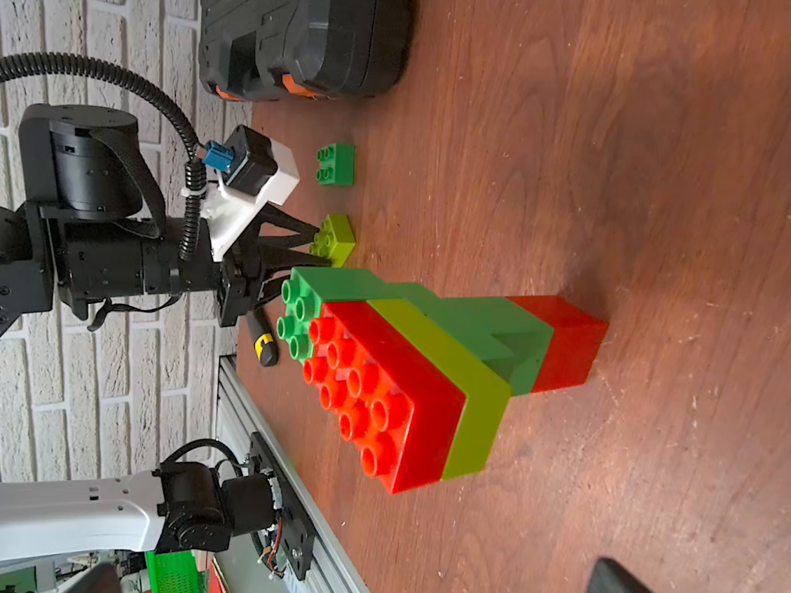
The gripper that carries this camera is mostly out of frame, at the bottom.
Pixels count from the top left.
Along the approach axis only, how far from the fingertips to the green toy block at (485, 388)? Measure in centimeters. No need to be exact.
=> Roughly 6 centimetres ahead of the tips.
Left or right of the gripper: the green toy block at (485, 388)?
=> The answer is right.
